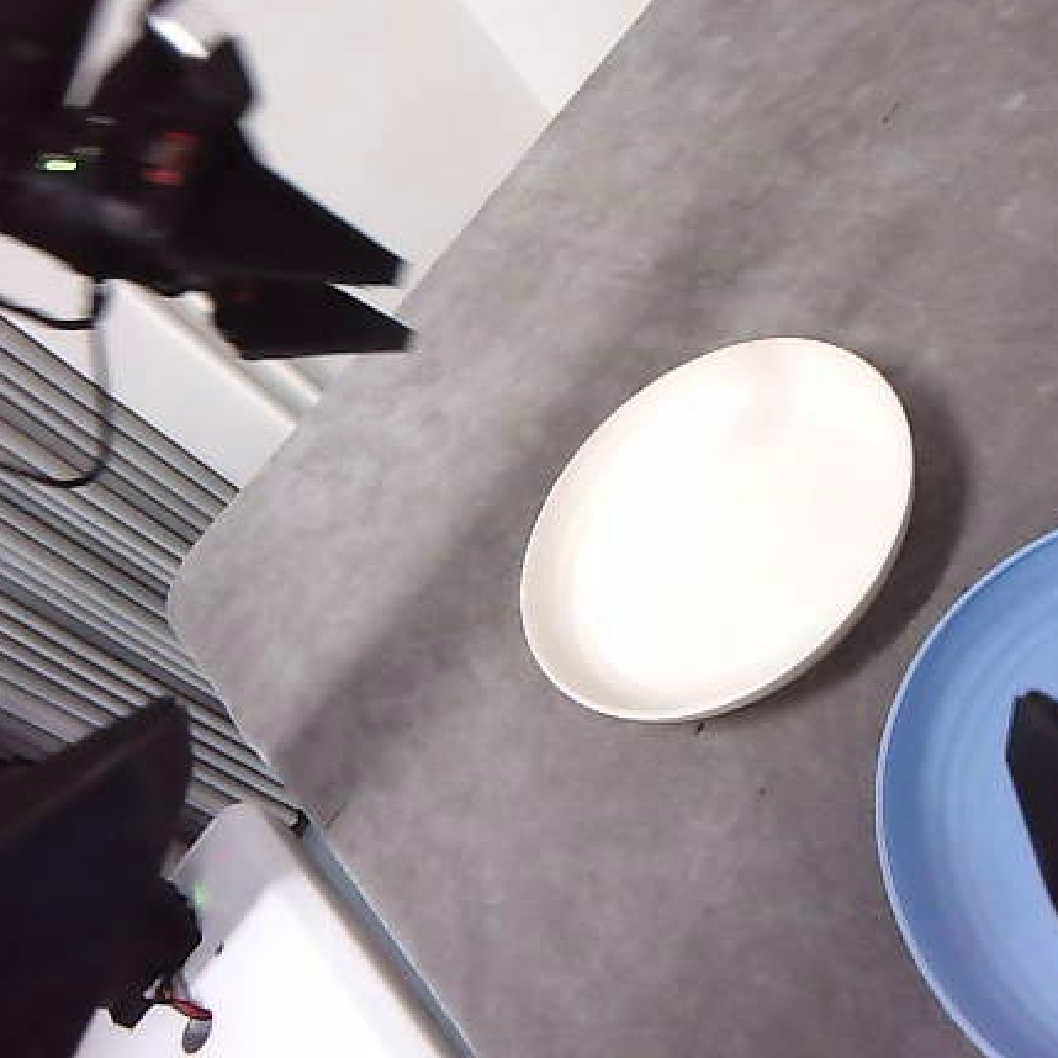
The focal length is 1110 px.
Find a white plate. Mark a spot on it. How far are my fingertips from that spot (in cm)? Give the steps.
Where the fingertips would meet: pixel (608, 730), depth ≈ 12.3 cm
White plate: pixel (718, 529), depth ≈ 50.7 cm
Ahead = object depth - fingertip depth = 50.7 - 12.3 = 38.4 cm
Right of the fingertips ≈ 5.4 cm
Down from the fingertips ≈ 0.0 cm
Total distance = √(ahead² + right² + down²) = √(38.4² + 5.4² + 0.0²) = 38.8 cm
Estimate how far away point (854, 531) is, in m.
0.451
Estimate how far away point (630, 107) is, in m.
0.805
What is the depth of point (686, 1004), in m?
0.393
